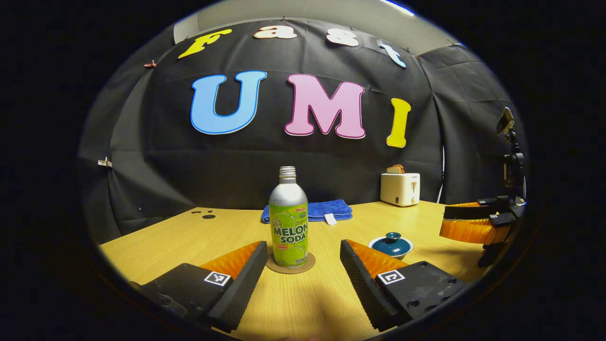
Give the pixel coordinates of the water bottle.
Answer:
(288, 223)

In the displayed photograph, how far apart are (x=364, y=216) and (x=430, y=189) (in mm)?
455

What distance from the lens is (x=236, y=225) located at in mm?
440

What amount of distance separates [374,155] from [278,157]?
17.35 inches

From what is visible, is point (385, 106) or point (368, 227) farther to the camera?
point (385, 106)

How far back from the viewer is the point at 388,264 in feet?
0.265

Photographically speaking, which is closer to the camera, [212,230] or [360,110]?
[212,230]

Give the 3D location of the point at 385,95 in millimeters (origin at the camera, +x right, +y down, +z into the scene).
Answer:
(430, -465, 602)

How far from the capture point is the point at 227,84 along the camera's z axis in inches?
18.35

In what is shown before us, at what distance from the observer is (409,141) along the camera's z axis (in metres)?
0.639

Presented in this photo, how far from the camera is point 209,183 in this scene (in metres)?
0.549

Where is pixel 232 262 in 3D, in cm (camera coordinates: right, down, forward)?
(-5.5, 7.8, 9.1)

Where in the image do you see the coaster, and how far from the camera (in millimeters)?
(289, 267), 222 millimeters

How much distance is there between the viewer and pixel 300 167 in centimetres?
59.9

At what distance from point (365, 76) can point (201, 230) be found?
3.322 feet

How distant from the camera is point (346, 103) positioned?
573 mm

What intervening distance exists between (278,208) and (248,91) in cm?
54.2

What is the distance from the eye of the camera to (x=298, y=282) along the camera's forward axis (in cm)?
18.4
